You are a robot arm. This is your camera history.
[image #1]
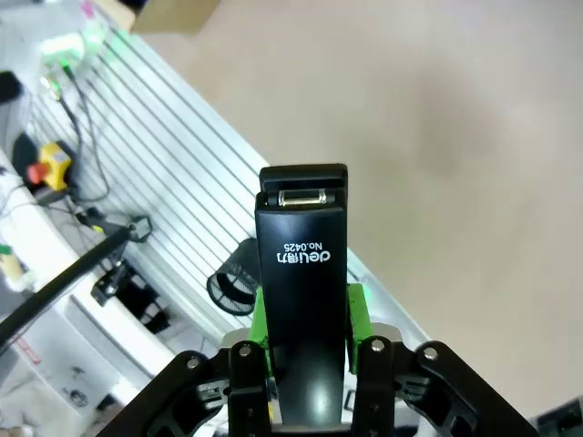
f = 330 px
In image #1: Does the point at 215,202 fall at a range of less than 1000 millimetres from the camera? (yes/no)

yes

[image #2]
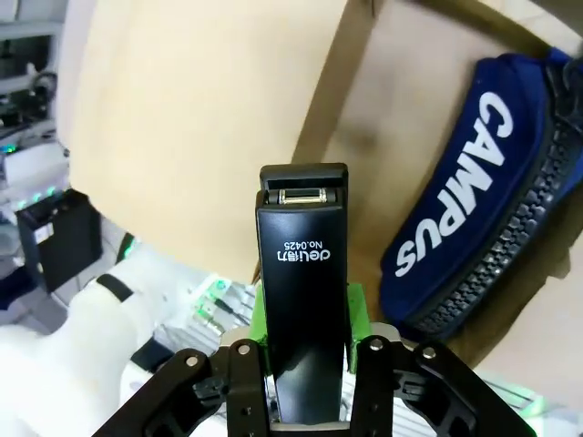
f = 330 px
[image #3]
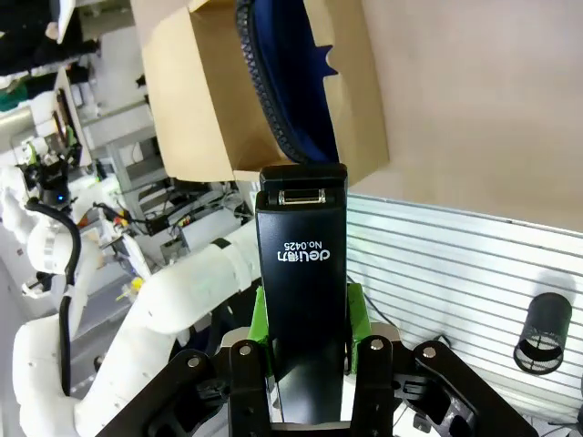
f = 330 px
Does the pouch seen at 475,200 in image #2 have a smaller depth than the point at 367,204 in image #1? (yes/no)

yes

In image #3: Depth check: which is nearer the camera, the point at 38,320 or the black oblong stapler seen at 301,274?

the black oblong stapler seen at 301,274

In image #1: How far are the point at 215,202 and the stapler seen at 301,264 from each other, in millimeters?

~435 millimetres

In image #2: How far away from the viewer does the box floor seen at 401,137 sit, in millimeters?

~237 millimetres

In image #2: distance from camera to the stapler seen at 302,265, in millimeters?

~102 millimetres

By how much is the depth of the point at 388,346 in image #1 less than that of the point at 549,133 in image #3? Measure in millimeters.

113 millimetres

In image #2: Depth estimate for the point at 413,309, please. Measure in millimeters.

~201 millimetres

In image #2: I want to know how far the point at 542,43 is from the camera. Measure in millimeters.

~115 millimetres

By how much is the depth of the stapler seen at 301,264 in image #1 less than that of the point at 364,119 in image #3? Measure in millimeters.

203 millimetres

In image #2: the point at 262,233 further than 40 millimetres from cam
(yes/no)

yes

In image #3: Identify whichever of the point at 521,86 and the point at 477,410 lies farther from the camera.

the point at 521,86

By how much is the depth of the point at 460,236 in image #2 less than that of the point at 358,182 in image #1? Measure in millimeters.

86 millimetres

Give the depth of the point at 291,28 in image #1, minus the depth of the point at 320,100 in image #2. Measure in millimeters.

49 millimetres

